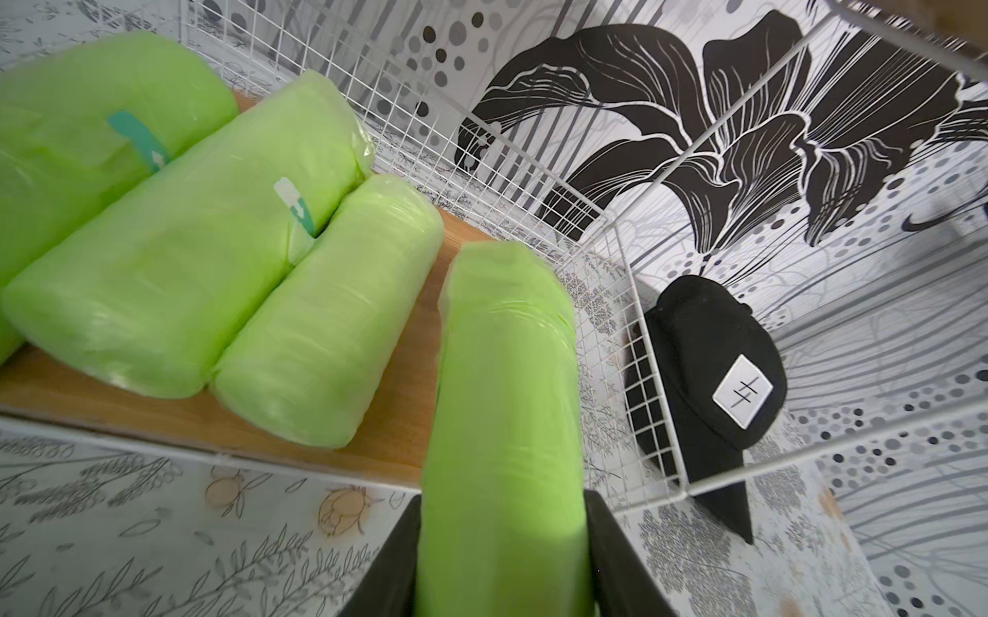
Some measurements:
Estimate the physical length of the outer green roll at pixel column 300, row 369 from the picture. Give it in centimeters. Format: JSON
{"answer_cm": 12.9}
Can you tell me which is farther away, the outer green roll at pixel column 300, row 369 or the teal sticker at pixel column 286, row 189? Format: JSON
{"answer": "teal sticker"}
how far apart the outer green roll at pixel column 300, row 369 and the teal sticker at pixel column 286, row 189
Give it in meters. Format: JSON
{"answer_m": 0.073}
